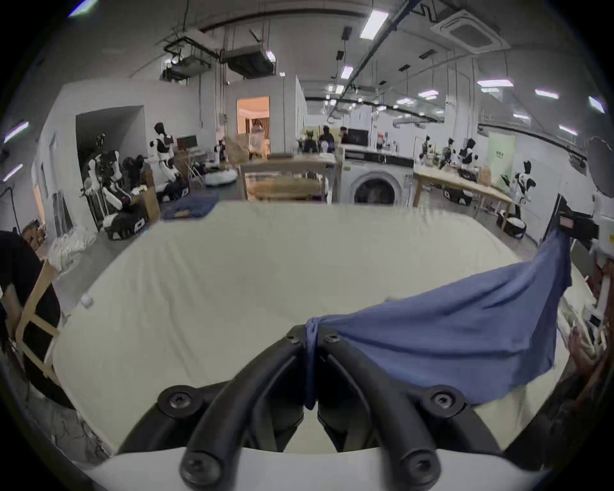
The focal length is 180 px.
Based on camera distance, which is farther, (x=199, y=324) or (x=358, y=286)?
(x=358, y=286)

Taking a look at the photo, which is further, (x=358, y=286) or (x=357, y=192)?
(x=357, y=192)

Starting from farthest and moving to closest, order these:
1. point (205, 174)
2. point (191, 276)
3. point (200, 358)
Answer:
point (205, 174), point (191, 276), point (200, 358)

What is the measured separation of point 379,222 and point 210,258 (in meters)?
0.70

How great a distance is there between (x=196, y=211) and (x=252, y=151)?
1.05 metres

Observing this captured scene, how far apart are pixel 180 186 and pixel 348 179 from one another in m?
3.10

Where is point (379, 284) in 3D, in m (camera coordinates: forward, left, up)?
(0.457, -0.193, -0.102)

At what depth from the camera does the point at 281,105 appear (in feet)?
15.21

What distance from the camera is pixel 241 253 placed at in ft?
1.80

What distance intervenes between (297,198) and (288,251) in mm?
1066

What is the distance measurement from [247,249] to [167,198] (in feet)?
10.94

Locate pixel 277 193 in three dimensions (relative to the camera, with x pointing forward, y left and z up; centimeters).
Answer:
(155.5, 26.1, 46.6)

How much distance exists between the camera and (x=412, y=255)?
22.35 inches

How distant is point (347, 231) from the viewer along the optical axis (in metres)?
0.69

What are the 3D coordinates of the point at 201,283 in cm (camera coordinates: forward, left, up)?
(43.0, 28.4, -10.0)

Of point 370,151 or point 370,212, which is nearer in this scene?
point 370,212

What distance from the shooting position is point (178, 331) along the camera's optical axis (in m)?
0.30

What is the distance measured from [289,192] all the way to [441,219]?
3.987ft

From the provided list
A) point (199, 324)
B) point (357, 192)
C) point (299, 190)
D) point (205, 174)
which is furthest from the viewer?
point (205, 174)

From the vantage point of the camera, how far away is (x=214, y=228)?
2.239ft

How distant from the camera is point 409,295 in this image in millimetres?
420

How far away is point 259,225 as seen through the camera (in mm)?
713

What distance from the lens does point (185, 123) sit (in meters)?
3.69
